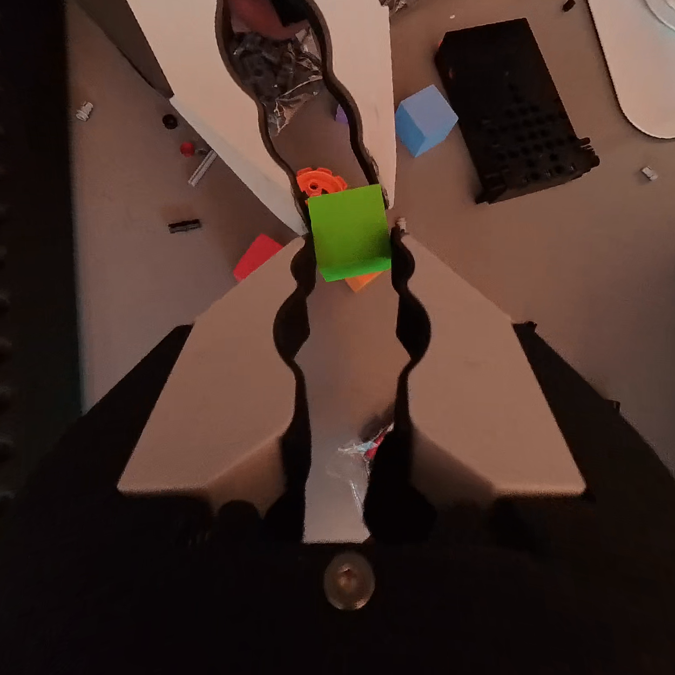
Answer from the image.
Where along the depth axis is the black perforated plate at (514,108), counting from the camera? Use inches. 9.4 in
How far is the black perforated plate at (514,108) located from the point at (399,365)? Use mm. 167 mm
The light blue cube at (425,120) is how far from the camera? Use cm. 23.1 cm
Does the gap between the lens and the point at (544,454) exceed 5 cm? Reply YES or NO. YES
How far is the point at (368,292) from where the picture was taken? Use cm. 24.8 cm
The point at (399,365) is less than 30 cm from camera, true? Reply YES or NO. YES
